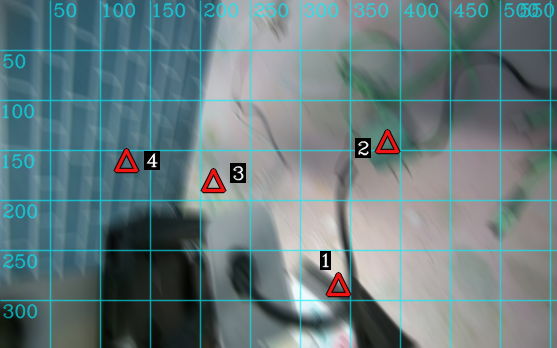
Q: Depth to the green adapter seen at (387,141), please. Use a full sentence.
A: The green adapter seen at (387,141) is at a depth of 20.4 cm.
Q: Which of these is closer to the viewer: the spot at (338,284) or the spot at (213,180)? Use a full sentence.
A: In this photo, of the spot at (338,284) and the spot at (213,180), the one closer to the camera is the spot at (338,284).
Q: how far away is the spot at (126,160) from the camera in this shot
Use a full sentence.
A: The estimated depth of the spot at (126,160) from the camera is 53.7 cm.
